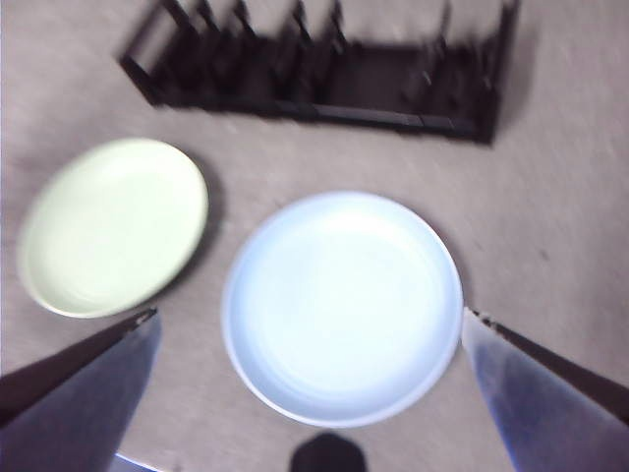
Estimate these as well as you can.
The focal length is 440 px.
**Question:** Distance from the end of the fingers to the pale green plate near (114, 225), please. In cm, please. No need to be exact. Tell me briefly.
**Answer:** 42 cm away.

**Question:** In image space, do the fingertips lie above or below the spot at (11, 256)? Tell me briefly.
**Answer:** In the image, the fingertips are below the spot at (11, 256).

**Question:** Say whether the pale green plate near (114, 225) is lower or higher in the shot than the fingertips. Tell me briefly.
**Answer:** The pale green plate near (114, 225) is higher in the shot.

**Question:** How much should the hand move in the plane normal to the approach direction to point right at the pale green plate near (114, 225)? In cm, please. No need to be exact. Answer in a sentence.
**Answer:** It's 22 cm left and 9 cm down.

